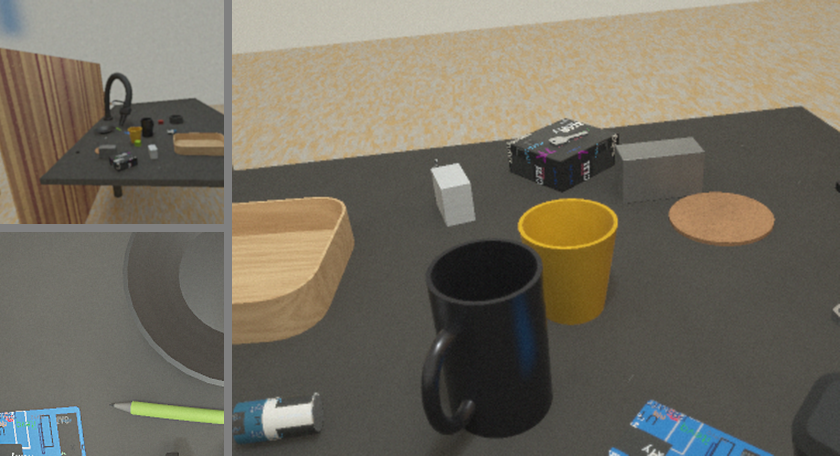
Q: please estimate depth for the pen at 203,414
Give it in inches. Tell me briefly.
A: That's 6.2 in.
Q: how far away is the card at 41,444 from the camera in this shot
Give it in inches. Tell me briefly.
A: Its depth is about 7.9 in.
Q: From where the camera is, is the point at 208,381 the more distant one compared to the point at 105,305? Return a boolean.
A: false
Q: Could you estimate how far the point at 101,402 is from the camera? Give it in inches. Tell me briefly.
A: I'd estimate 7.5 in.
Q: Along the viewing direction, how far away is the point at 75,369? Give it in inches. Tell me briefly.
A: The point at 75,369 sits about 7.9 in away.
